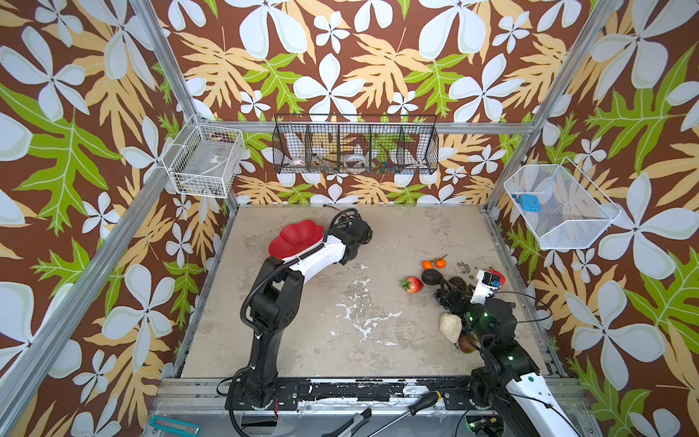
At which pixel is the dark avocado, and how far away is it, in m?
(431, 277), 0.943 m
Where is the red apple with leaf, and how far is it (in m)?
(411, 285), 0.931 m
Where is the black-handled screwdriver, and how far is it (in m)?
(425, 403), 0.730 m
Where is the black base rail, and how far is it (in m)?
(402, 394), 0.764 m
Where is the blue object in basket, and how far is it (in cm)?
(529, 203), 87.2 cm
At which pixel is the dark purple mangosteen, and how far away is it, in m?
(458, 281), 0.932 m
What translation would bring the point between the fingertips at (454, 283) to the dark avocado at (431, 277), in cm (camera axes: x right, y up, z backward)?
-2.7, -0.4, -13.9
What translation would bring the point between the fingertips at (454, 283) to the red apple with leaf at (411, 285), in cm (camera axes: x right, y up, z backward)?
-9.9, -3.0, -12.7
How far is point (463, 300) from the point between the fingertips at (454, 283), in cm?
11.2
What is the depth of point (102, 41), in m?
0.59
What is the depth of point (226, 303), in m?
0.93
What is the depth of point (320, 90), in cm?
85.6
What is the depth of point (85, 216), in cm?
54.7
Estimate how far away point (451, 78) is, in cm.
83.0
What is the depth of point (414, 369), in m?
0.81
